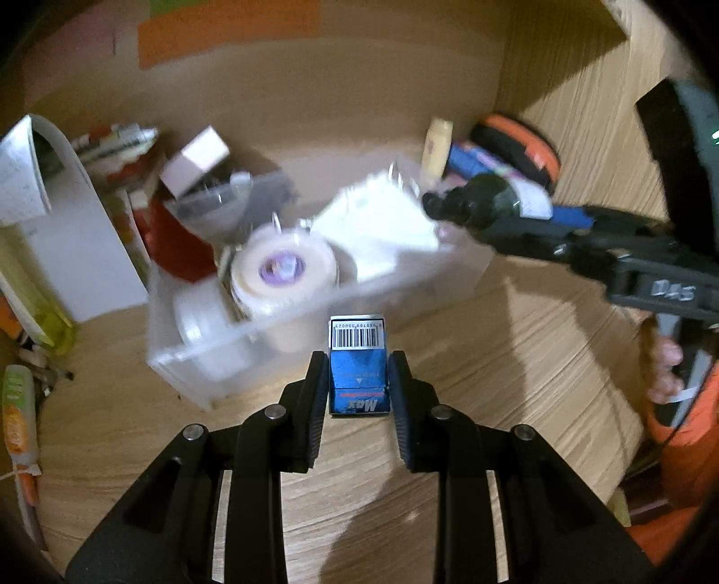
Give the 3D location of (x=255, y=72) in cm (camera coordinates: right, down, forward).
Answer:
(-11.8, -24.9, 22.1)

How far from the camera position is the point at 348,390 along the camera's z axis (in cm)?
11.0

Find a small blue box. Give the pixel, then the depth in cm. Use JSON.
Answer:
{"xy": [358, 366], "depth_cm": 11.6}

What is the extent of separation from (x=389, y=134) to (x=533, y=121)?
0.803 feet

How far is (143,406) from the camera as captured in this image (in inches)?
6.07

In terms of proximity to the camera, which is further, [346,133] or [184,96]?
[346,133]

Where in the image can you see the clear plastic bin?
(210, 359)

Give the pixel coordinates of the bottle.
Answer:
(481, 205)

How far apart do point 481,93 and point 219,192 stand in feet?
1.440

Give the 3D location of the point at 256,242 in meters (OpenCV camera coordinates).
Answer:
(-0.070, -0.034, 0.179)

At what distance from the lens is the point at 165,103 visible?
19.4cm

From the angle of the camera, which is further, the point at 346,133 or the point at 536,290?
the point at 346,133

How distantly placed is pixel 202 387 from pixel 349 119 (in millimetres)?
349

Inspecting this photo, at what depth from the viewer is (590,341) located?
22.0 centimetres

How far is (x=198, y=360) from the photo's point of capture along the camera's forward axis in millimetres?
132

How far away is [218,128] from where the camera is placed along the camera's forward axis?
0.252 metres

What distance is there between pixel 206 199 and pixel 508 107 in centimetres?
48.1

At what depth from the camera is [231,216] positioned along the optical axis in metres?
0.246

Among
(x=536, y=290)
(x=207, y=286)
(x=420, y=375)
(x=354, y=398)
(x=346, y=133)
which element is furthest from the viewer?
(x=346, y=133)

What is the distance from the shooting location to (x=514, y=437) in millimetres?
61
